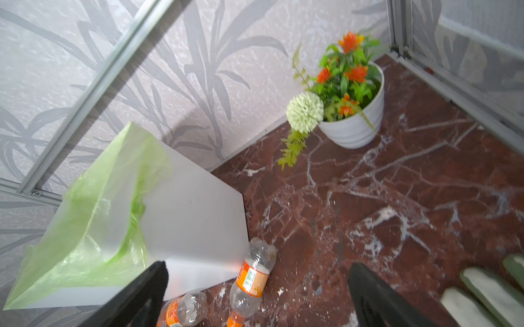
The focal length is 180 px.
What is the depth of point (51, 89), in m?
0.45
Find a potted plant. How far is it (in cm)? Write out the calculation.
Pixel: (341, 102)
Opposite edges: (295, 97), (383, 110)
Apparent span = sqrt((383 - 295)^2 + (110 - 97)^2) = 89 px
Real span: about 15.1 cm
Depth = focal length * real span / apparent span = 180 * 15.1 / 89 = 30.5 cm
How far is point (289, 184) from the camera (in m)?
0.45
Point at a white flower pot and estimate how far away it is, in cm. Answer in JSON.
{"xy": [348, 132], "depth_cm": 32.7}
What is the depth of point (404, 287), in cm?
26.1
